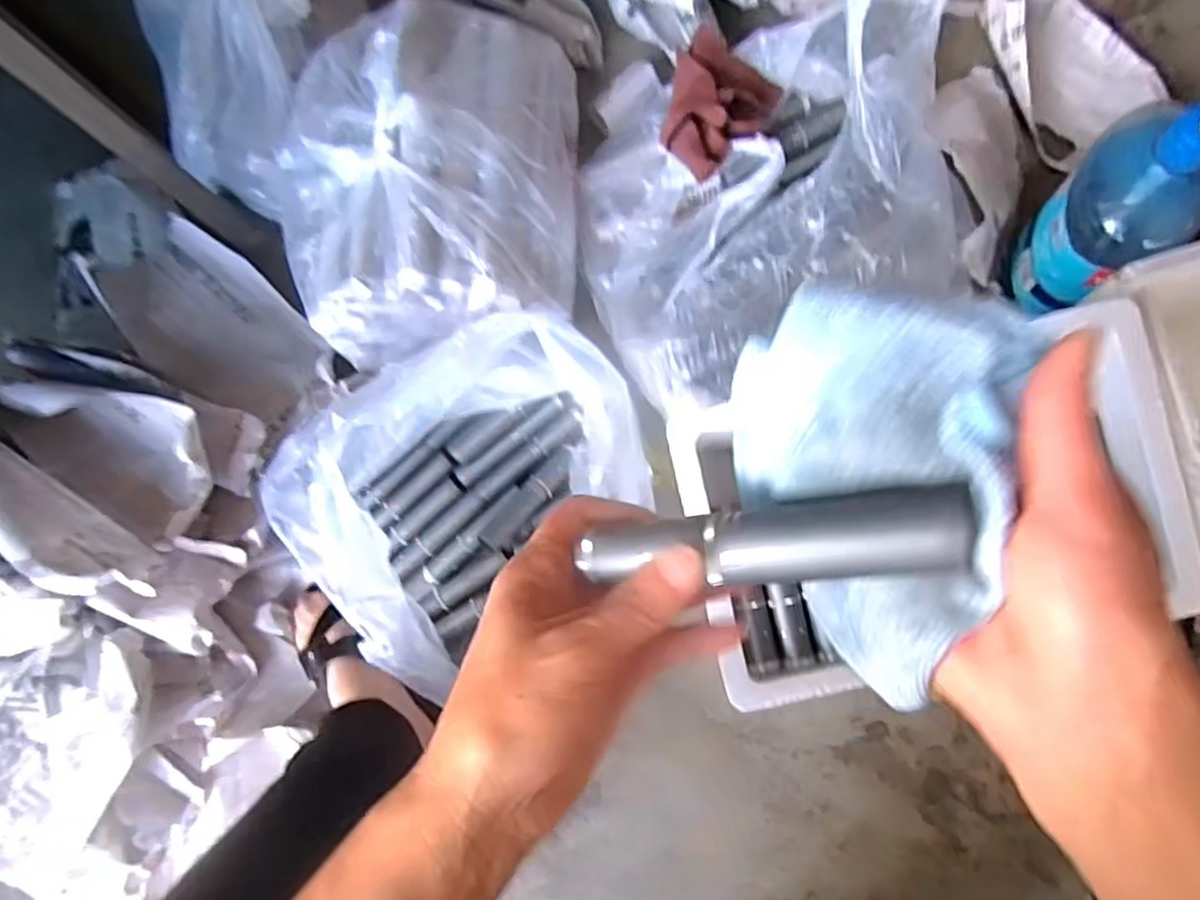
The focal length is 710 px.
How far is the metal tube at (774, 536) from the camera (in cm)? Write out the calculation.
Edge pixels: (576, 551), (977, 526)
True size ≈ 14.2 cm
Size in the image = √((977 - 576)² + (551 - 526)²) = 402 px
Depth = focal length × true size / size in the image = 710 × 14.2 / 402 = 25.1 cm
